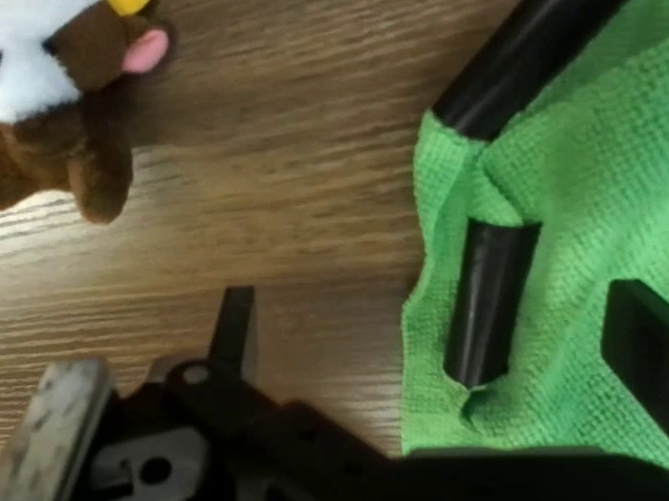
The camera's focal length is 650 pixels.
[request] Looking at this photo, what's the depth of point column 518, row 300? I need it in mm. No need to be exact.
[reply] 177 millimeters
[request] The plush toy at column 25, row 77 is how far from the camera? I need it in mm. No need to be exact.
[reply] 149 millimeters
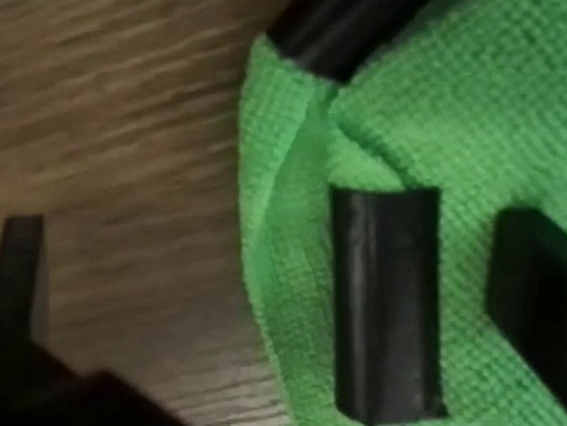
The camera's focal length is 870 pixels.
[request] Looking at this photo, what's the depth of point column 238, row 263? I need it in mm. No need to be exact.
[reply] 186 millimeters
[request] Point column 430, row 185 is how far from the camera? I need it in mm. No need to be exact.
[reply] 164 millimeters
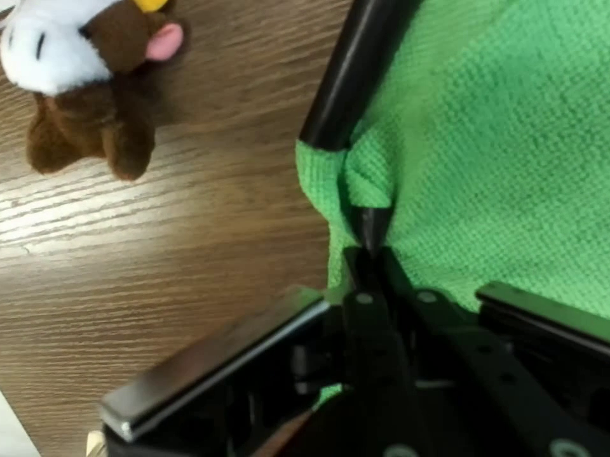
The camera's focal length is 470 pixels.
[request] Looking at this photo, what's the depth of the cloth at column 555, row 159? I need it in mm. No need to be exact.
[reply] 142 millimeters
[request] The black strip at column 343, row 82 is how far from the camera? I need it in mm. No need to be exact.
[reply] 136 millimeters
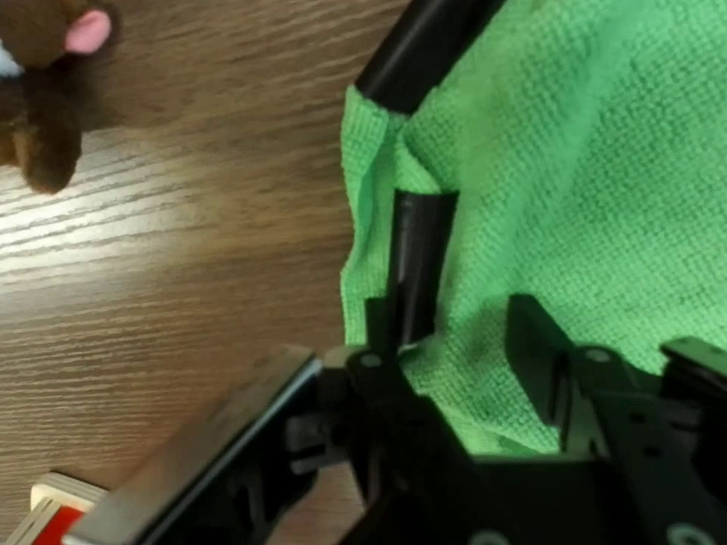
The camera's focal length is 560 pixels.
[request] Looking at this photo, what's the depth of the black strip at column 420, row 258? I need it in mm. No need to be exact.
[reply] 156 millimeters
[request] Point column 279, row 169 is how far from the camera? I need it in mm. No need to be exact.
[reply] 172 millimeters
